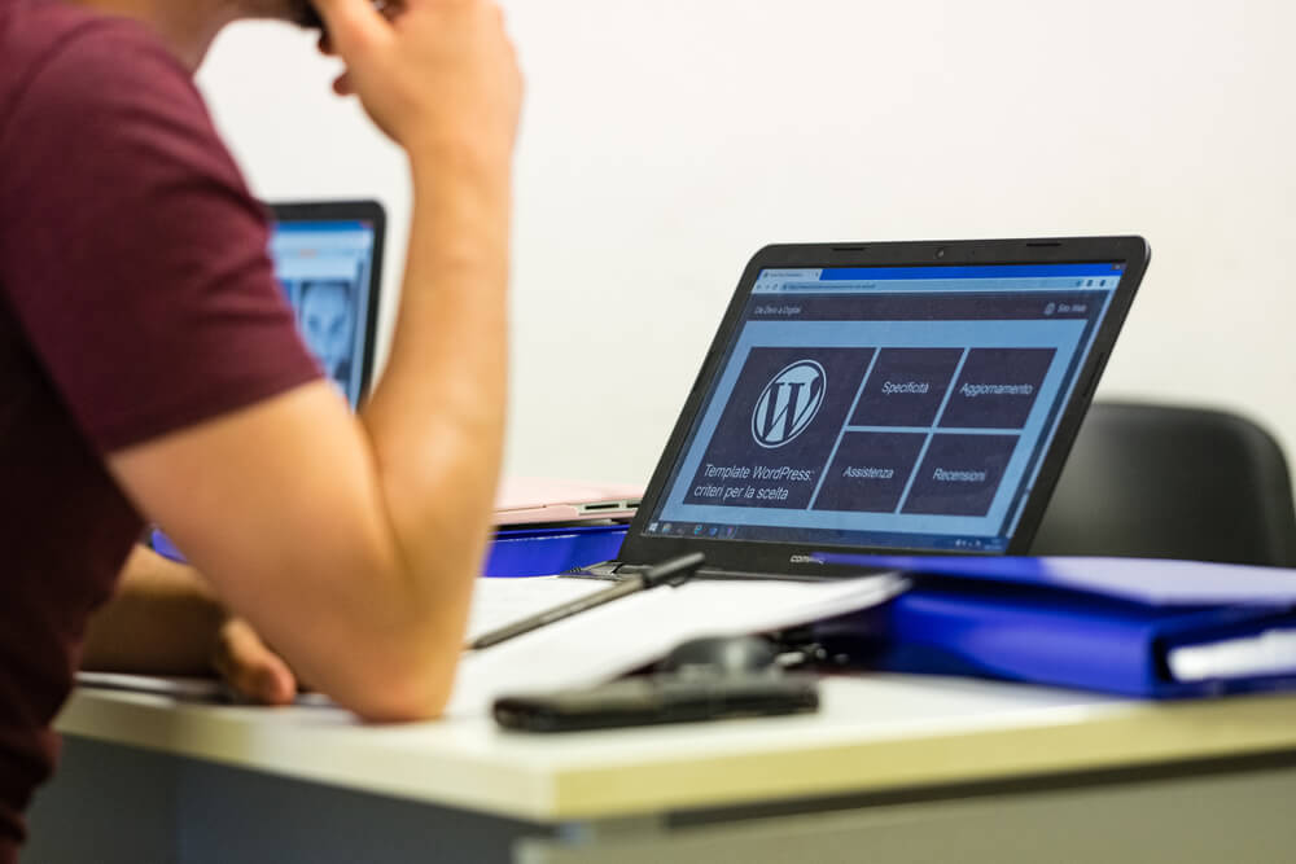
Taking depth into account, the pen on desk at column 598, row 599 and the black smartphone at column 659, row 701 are 31 cm apart.
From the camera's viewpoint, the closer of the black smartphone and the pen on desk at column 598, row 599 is the black smartphone.
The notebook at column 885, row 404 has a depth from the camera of 170 cm.
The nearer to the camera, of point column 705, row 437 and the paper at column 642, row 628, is the paper at column 642, row 628.
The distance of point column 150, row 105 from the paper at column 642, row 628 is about 38 cm.
